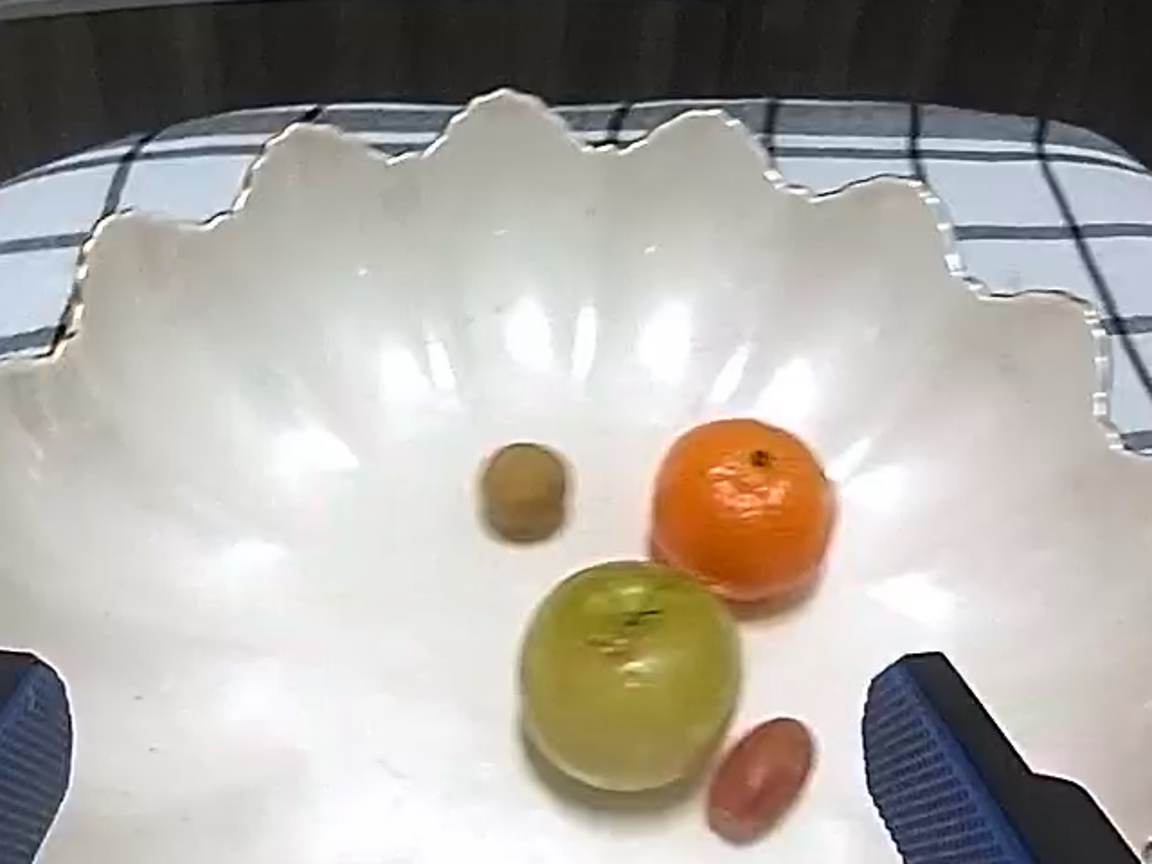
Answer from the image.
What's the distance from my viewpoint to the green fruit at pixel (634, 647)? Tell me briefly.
It's 20.8 cm away.
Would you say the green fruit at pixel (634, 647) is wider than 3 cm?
yes
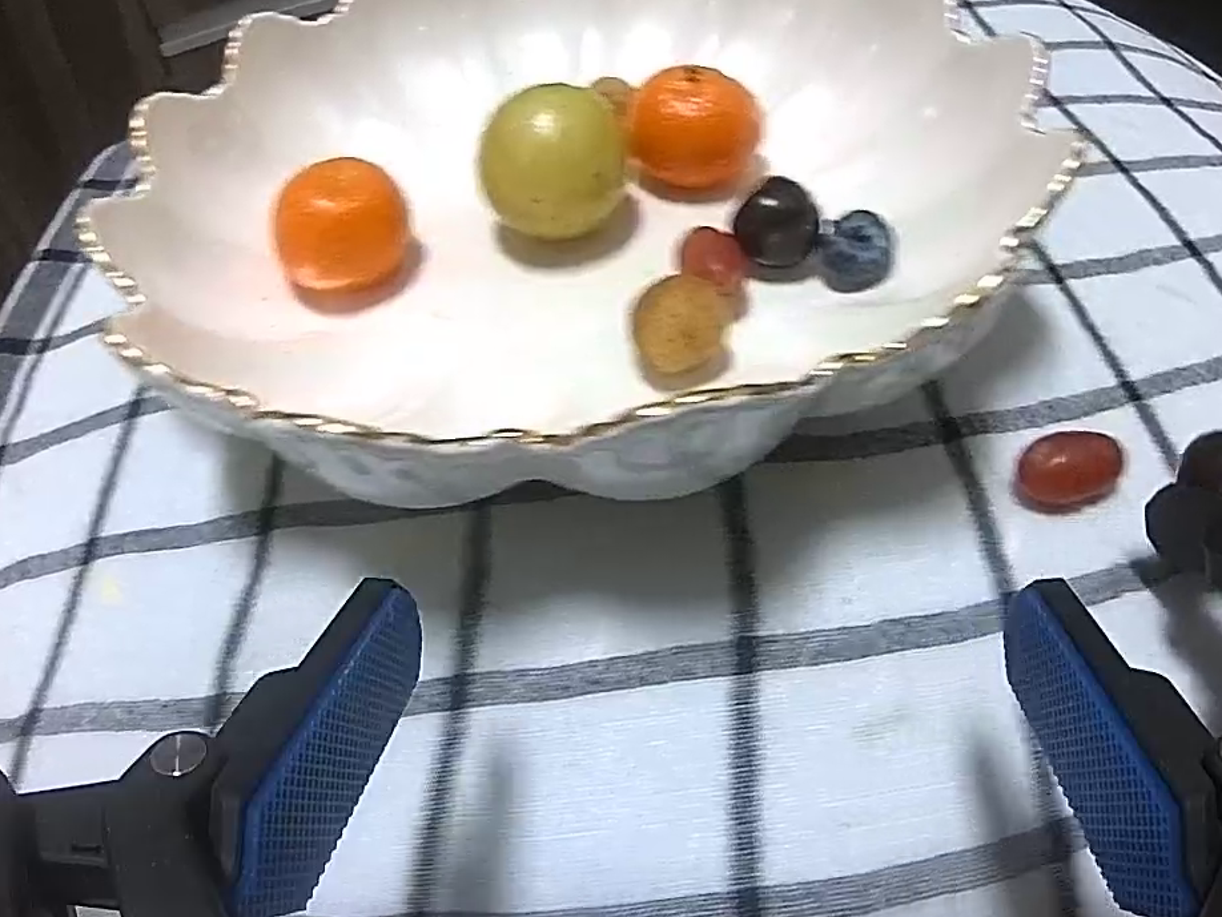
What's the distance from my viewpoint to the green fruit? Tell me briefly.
It's 22.1 cm away.
